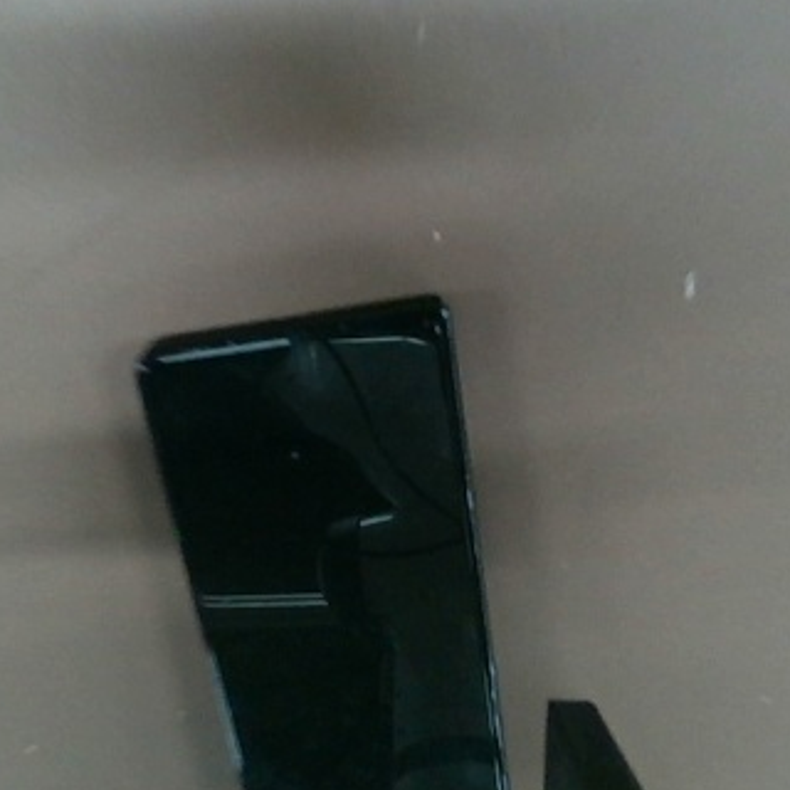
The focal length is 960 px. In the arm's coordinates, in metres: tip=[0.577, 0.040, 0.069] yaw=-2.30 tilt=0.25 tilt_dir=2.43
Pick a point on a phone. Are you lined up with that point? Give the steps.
Phone: at (324, 573)
Where the gripper would land: (285, 539)
Offset right in the image ≈ 0.009 m
Offset up in the image ≈ -0.010 m
Image right, in the arm's axes = (cos(yaw), sin(yaw)) = (cos(-2.30), sin(-2.30)) = (-0.666, -0.746)
Image up, in the arm's axes = (-sin(yaw), cos(yaw)) = (0.746, -0.666)
Move = offset right × image right + offset up × image up = 0.009 × (-0.666, -0.746) + (-0.010) × (0.746, -0.666) = (-0.013, 0.000) m
Goal = tip + move = (0.577, 0.040) + (-0.013, 0.000) = (0.564, 0.040) m
Length of the move = √((-0.013)² + 0.000²) = 0.013 m
Lined up (within 0.02 m)? 0.013 < 0.02, so yes
